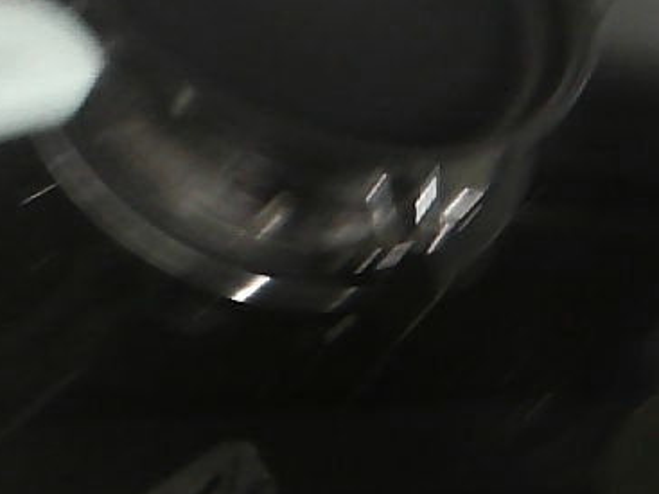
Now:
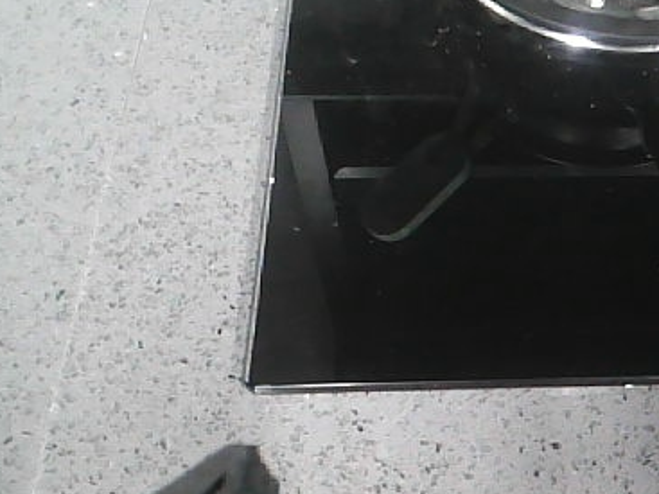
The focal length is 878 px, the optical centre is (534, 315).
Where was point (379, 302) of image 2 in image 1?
out of view
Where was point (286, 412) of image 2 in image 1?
out of view
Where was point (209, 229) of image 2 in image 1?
out of view
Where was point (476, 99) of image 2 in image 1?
[100, 383]
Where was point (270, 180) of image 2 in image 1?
out of view
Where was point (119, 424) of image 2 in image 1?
out of view
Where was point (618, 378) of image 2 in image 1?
out of view
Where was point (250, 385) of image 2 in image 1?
out of view
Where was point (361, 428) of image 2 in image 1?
out of view
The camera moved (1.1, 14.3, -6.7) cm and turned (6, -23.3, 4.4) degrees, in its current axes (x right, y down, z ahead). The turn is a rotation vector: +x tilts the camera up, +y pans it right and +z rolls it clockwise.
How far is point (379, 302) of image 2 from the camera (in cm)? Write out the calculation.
Same point in image 1: out of view, so can't triangulate
Depth by eye ≈ 30.7 cm
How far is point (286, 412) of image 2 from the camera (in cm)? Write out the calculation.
Same point in image 1: out of view, so can't triangulate
Depth by eye ≈ 28.7 cm
